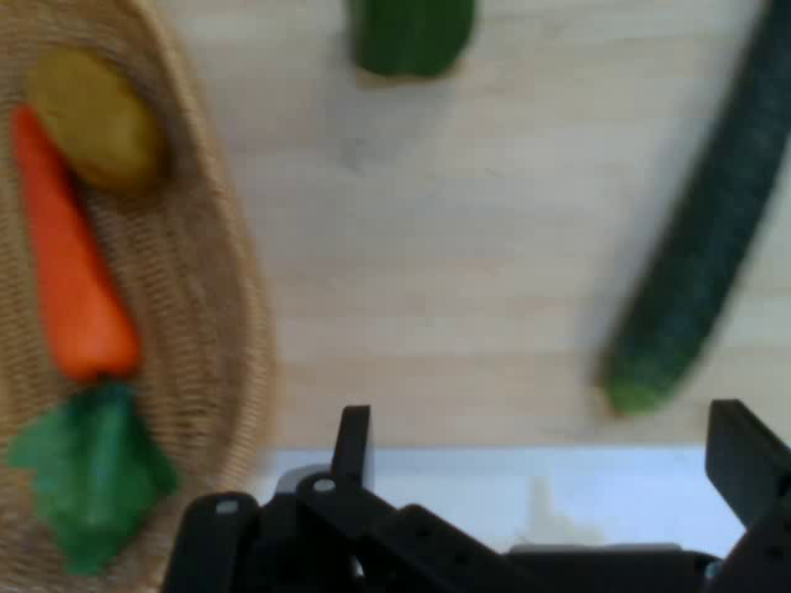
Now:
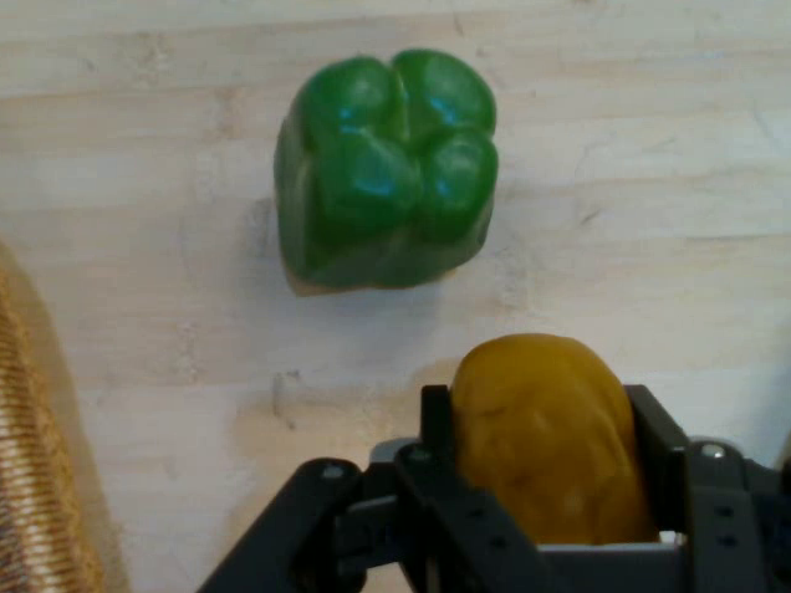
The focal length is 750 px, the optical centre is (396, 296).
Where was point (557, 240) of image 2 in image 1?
[532, 46]
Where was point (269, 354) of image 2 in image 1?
[343, 126]
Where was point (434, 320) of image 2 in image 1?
[451, 98]
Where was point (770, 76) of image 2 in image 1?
out of view
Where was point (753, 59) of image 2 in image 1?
out of view
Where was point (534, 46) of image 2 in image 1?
out of view
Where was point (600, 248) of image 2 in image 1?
[560, 49]
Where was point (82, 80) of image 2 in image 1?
out of view
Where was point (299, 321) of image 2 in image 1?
[363, 105]
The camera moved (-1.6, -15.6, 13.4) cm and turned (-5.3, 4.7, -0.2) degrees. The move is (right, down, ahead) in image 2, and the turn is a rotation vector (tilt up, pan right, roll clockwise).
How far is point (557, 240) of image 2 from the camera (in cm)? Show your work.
Same point in image 1: (532, 46)
Lens distortion: small
Corrected for the turn = (532, 46) rotated by (5.3, -4.7, 0.2) degrees = (474, -30)
Parallax in y = -30 - 240 = -270 px
Pixels from centre = -30 - 296 = -326 px
Depth = (focal length * move down - pixels from centre * move ahead) / parallax = (750 * (-15.6) - (-326) * 13.4) / (-270) = (-11700 - (-4368.4)) / (-270) = -7331.6 / (-270) = 27.2 cm
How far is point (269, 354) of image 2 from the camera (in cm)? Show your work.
Same point in image 1: (343, 126)
Lens distortion: small
Corrected for the turn = (343, 126) rotated by (5.3, -4.7, 0.2) degrees = (279, 49)
Parallax in y = 49 - 354 = -305 px
Pixels from centre = 49 - 296 = -247 px
Depth = (focal length * move down - pixels from centre * move ahead) / parallax = (750 * (-15.6) - (-247) * 13.4) / (-305) = (-11700 - (-3309.8)) / (-305) = -8390.2 / (-305) = 27.5 cm
